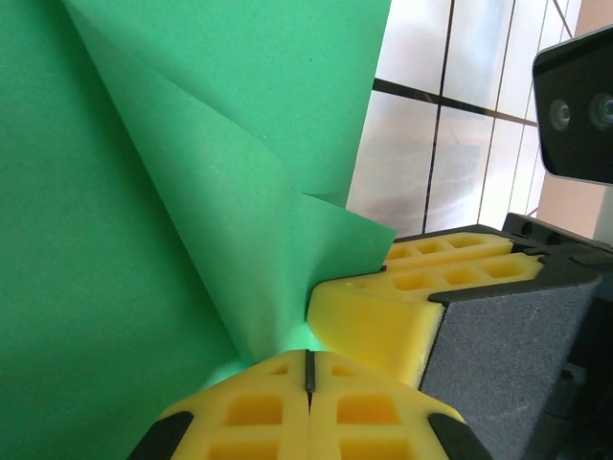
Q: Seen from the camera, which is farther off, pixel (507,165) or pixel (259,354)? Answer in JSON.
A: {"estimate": "pixel (507,165)"}
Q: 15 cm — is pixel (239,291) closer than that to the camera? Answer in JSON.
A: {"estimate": true}
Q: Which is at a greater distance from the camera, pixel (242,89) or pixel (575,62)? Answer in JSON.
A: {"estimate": "pixel (575,62)"}
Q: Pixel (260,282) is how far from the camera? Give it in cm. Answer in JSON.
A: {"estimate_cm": 9.3}
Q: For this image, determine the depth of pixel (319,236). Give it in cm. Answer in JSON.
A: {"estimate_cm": 10.5}
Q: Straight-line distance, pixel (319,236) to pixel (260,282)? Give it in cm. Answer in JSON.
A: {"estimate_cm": 2.2}
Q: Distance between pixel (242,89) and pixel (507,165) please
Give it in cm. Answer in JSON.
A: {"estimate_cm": 28.2}
